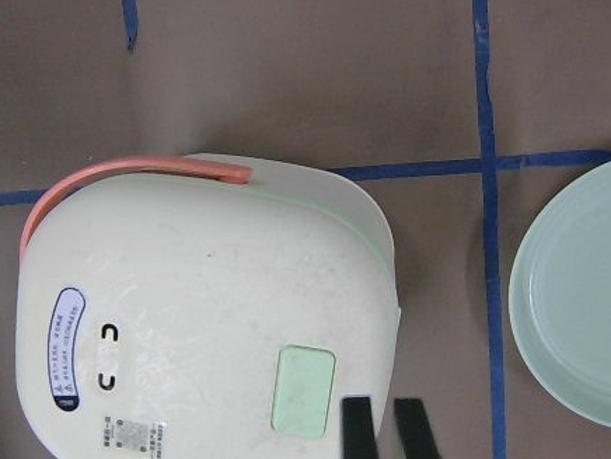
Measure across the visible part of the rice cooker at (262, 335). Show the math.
True size ≈ 18.3 cm
Edge pixels: (17, 302), (395, 353)
Size in pixels = √((395 − 17)² + (353 − 302)²) = 381 px
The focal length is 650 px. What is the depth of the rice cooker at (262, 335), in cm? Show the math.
Distance = focal length × true size / size in pixels = 650 × 18.3 / 381 = 31.2 cm
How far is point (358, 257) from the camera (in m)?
0.298
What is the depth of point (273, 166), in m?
0.426
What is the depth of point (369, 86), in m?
0.451
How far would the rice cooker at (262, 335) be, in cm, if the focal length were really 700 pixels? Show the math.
Distance = focal length × true size / size in pixels = 700 × 18.3 / 381 = 33.6 cm
